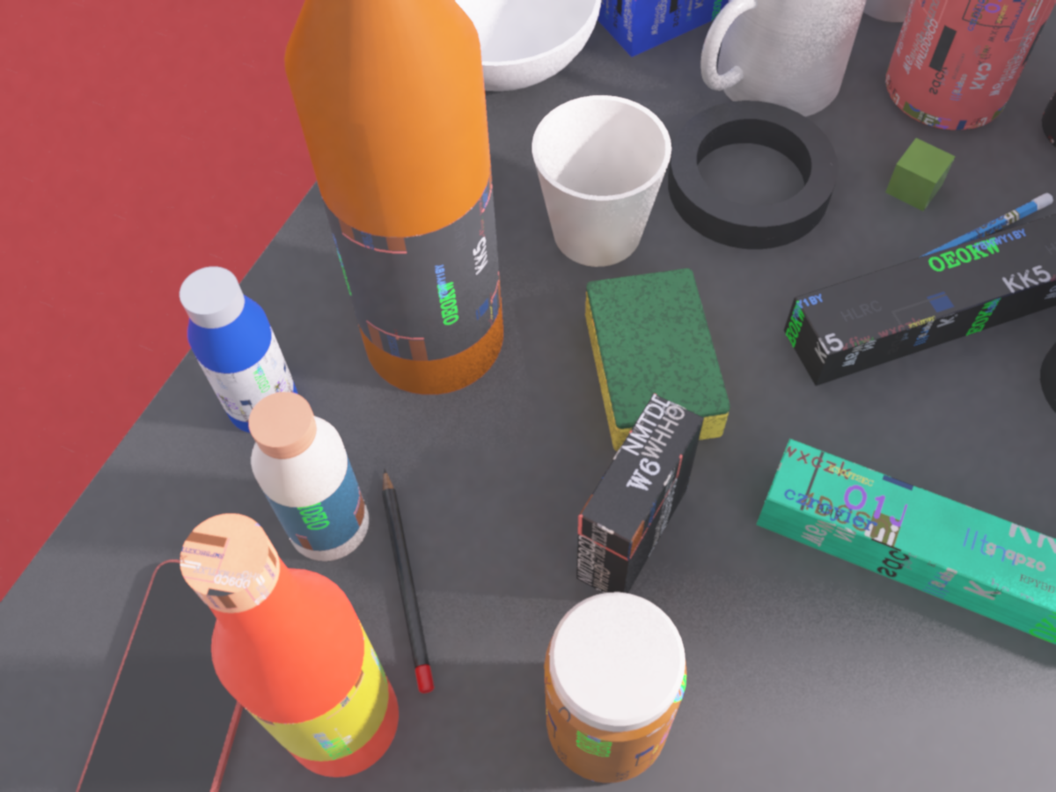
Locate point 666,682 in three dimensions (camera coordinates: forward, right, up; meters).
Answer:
(0.457, 0.058, -0.120)

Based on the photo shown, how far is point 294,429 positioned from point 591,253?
0.259 meters

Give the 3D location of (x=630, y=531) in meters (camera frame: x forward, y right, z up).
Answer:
(0.525, 0.049, -0.065)

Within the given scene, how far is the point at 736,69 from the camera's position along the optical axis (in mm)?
755

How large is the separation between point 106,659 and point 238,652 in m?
0.216

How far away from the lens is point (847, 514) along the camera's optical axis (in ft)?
1.909

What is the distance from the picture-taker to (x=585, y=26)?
29.29 inches

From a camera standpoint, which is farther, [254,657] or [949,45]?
[949,45]

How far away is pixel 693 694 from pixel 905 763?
111 millimetres

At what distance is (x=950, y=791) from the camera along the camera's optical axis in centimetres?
54.7

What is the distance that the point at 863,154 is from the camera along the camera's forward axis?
75.5 centimetres

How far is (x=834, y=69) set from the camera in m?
0.744

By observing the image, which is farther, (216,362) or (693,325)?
(693,325)

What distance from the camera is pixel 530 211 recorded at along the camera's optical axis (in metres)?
0.737

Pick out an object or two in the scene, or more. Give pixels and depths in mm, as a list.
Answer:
- bottle (307, 477): 535 mm

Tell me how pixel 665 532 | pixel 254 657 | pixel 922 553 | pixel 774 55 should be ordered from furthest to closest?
pixel 774 55, pixel 665 532, pixel 922 553, pixel 254 657

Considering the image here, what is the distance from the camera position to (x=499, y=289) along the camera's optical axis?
641 millimetres

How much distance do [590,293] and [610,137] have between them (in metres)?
0.111
